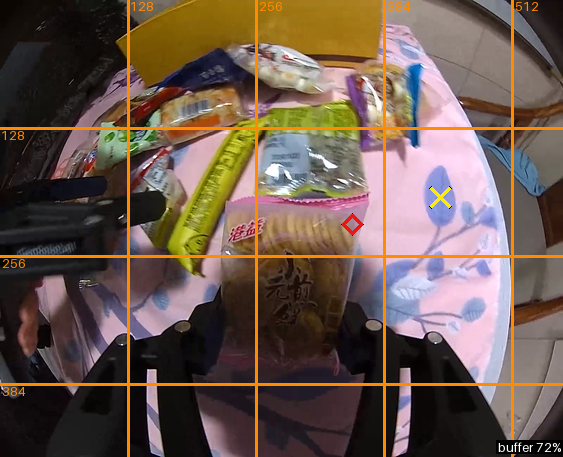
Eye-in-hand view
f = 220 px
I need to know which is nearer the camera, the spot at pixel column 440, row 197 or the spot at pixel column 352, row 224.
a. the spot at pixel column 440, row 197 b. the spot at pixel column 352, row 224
b. the spot at pixel column 352, row 224

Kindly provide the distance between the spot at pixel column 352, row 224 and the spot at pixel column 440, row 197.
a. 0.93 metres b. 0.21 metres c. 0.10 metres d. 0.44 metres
c. 0.10 metres

